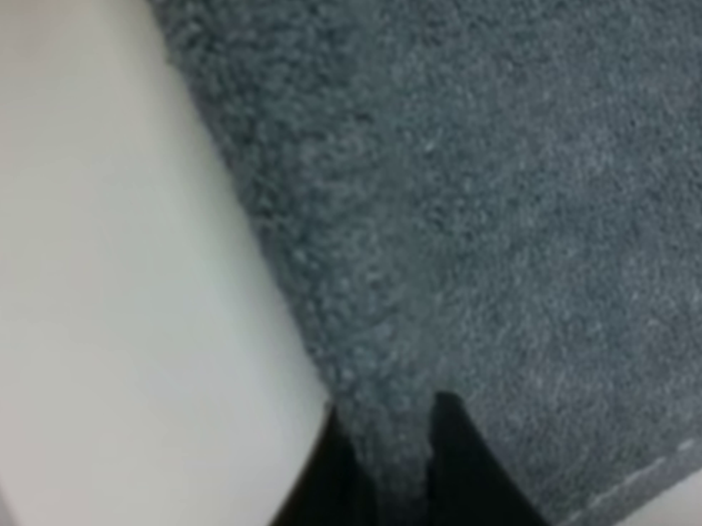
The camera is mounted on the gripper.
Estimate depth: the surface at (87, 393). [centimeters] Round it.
18 centimeters
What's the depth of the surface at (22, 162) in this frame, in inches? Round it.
7 inches
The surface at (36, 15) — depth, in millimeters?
162 millimeters
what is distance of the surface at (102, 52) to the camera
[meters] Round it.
0.16 meters
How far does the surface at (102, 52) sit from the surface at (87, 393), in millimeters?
70 millimeters
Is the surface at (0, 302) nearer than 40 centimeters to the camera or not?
yes
